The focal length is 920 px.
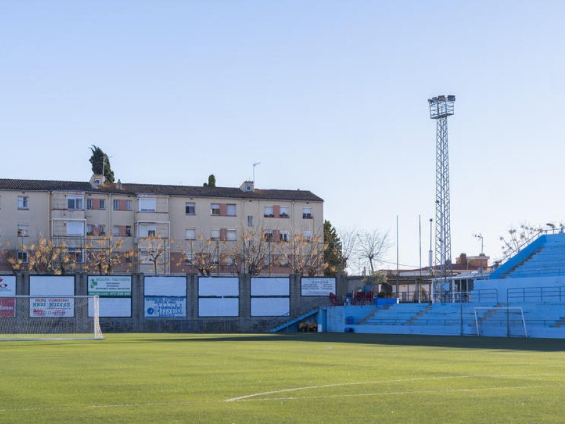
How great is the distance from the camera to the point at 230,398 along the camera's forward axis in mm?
13666

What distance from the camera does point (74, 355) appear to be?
27408 mm

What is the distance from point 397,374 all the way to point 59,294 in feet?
161

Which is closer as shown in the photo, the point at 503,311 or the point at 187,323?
the point at 503,311

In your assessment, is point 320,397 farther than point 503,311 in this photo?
No

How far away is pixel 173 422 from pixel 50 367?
37.4 ft

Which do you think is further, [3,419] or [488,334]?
[488,334]

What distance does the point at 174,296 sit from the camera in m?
66.9

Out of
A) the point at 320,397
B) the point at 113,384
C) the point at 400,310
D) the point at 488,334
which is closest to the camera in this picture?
the point at 320,397

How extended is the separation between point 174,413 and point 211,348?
20.4 m

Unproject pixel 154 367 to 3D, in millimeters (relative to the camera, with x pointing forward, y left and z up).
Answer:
(20899, 2911, -3530)

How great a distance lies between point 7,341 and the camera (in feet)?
146

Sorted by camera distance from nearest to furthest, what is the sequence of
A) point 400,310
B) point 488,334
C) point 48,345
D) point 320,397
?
point 320,397 → point 48,345 → point 488,334 → point 400,310

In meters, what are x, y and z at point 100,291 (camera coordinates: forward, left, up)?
(65.16, 12.89, -5.59)

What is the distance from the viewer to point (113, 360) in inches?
963

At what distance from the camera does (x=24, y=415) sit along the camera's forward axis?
11.8 meters

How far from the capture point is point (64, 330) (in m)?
61.9

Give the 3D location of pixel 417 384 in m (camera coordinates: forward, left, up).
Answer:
(15.63, -2.30, -2.93)

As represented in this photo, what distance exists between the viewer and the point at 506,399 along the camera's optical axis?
1301 centimetres

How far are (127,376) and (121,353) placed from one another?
35.6 ft

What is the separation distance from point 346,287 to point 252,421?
61851 mm

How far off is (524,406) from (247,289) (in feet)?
187

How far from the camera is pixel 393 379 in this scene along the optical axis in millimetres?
16729
